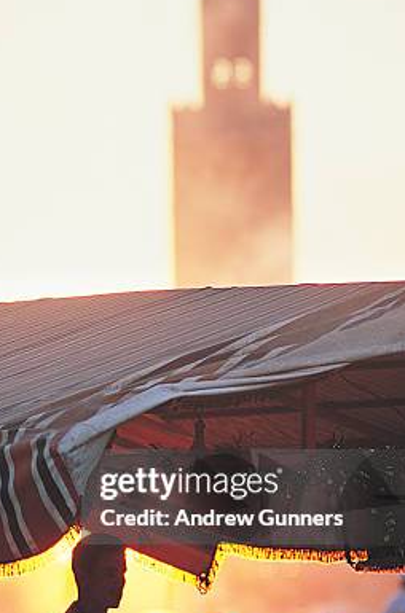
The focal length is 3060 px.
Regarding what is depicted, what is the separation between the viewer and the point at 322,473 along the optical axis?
380 inches

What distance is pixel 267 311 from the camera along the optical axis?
10.2 metres

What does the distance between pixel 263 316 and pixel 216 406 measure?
3.70 ft

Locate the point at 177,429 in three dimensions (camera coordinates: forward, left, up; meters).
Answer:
(10.99, 0.09, -0.44)

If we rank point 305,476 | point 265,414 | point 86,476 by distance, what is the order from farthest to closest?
point 265,414 > point 305,476 > point 86,476

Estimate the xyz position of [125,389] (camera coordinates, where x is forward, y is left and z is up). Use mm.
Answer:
(8791, 223, -239)

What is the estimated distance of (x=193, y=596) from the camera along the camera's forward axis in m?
15.8

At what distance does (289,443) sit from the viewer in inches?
460

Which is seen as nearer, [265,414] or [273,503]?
[273,503]

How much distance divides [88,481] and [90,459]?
677mm

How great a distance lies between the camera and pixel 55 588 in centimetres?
1187

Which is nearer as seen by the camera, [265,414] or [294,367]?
[294,367]

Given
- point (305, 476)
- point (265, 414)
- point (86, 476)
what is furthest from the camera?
point (265, 414)

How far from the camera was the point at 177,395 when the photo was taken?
8.59 metres

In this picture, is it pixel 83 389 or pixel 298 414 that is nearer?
pixel 83 389

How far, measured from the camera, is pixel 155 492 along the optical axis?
30.4ft

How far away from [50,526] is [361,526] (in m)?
1.88

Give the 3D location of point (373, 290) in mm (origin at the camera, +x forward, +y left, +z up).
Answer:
(10156, -569, 53)

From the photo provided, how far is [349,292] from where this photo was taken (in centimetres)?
1025

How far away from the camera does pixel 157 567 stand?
36.1ft

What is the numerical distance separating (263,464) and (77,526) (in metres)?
1.20

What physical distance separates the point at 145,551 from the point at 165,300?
1014mm

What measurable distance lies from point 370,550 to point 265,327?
1630 mm
